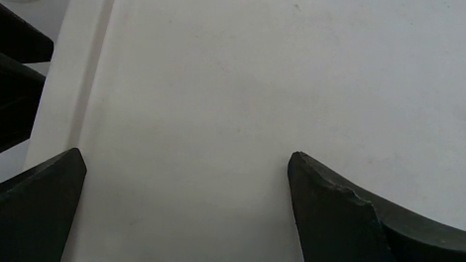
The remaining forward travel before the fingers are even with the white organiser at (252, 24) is 5 centimetres.
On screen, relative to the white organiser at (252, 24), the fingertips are lower.
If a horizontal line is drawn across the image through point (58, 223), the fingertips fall above it.
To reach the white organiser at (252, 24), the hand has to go right.
